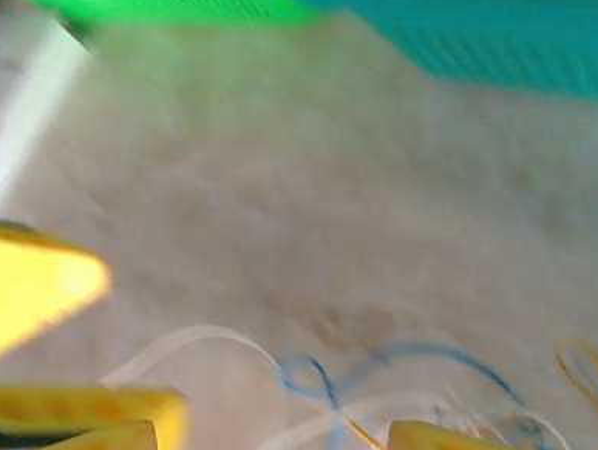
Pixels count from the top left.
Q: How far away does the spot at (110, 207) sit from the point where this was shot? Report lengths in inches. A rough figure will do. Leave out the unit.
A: 17
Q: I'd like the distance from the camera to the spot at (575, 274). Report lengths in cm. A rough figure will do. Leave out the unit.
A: 27
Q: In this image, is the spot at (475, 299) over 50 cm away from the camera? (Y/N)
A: N
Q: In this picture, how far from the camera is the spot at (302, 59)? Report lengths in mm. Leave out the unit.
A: 400
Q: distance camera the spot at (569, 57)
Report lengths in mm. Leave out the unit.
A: 257
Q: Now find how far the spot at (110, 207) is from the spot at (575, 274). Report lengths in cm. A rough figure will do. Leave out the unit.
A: 30
